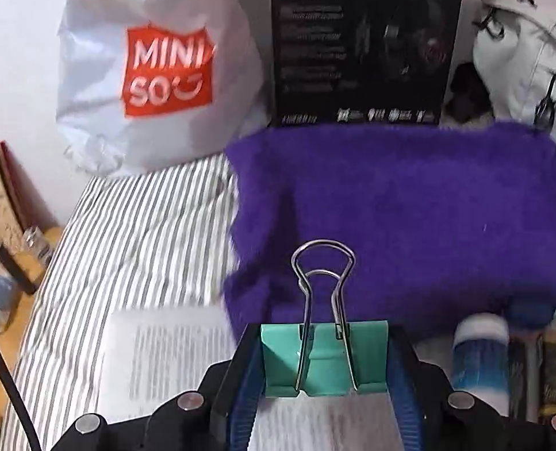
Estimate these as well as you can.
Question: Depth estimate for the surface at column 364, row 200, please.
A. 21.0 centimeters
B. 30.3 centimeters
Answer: B

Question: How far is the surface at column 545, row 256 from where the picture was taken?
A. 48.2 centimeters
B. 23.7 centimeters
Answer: B

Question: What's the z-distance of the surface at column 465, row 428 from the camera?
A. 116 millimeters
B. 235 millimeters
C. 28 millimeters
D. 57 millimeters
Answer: D

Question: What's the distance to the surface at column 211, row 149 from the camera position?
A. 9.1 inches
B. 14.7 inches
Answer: B

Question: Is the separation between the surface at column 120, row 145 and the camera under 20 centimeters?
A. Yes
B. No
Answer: B

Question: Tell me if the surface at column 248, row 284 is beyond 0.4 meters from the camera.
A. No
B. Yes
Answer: A

